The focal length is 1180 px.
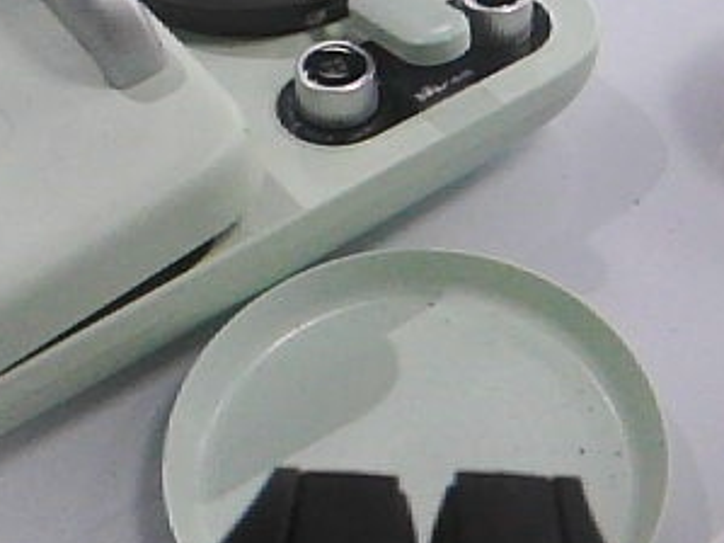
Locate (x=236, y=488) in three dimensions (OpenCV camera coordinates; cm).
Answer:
(-4.7, 8.1, 44.7)

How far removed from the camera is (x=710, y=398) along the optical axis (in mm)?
468

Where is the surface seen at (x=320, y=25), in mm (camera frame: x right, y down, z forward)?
(-18, -109, 529)

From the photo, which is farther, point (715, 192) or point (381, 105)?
point (715, 192)

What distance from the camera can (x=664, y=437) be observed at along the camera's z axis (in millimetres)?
434

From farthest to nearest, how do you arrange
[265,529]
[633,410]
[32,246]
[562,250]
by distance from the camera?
[562,250] > [633,410] > [32,246] > [265,529]

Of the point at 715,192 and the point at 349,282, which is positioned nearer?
the point at 349,282

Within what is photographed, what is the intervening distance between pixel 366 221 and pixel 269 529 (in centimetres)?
39.4

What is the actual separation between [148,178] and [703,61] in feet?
1.032

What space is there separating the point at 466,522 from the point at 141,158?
333 mm

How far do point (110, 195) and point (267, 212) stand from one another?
7.1 centimetres

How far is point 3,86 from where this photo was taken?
44.3 cm

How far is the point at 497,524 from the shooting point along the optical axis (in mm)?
103

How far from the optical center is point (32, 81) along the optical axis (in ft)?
1.451

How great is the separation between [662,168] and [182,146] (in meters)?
0.241

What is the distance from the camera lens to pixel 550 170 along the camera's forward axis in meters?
0.552

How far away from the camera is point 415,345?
1.594 ft

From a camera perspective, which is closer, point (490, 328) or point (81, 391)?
point (81, 391)

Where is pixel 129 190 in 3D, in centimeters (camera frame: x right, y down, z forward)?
(-7.9, -2.8, 41.3)

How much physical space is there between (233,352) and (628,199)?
196 millimetres

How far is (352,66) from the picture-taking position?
0.485m

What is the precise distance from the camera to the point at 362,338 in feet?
1.601

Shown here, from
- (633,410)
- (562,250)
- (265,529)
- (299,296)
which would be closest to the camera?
(265,529)
